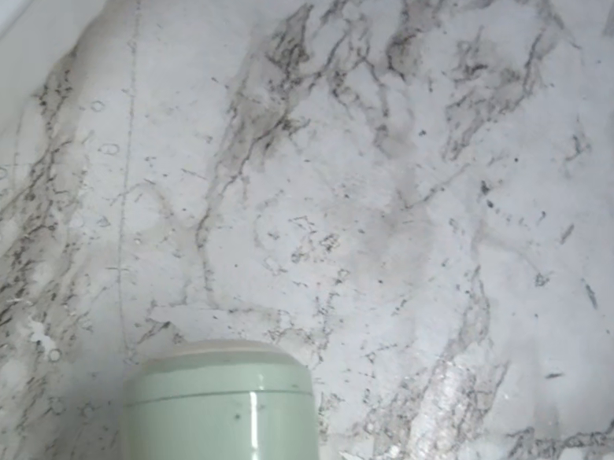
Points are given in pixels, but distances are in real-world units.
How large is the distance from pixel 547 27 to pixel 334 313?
181 millimetres

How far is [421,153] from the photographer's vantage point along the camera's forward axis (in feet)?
0.878

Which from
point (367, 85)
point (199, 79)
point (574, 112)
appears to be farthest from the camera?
point (574, 112)

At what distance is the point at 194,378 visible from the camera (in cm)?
12.2

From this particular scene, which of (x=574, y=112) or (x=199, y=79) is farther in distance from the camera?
(x=574, y=112)

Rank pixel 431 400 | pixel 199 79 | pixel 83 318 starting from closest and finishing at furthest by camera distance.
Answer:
pixel 83 318 → pixel 431 400 → pixel 199 79

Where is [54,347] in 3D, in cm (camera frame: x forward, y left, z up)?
(19.2, 10.1, -4.4)

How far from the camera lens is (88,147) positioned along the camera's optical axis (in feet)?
0.746

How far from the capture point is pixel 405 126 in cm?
27.1

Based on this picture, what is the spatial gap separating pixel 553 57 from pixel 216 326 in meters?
0.211

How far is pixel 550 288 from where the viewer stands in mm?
259

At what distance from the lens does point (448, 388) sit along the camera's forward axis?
22.9 cm

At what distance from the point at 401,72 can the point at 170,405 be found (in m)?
0.207

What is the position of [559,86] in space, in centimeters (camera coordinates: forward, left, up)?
(30.1, -11.5, 6.1)

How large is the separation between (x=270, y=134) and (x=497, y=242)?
0.360ft

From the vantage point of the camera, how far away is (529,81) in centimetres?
29.7

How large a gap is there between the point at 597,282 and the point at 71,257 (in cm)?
22.9

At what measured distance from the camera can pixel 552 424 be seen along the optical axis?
9.27 inches

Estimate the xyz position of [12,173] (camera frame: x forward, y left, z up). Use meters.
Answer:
(0.214, 0.128, 0.024)

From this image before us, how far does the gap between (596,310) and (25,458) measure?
24.7 cm

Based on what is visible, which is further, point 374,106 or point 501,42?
point 501,42

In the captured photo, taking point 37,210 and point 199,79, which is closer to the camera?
point 37,210

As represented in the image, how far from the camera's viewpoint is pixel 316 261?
0.770ft
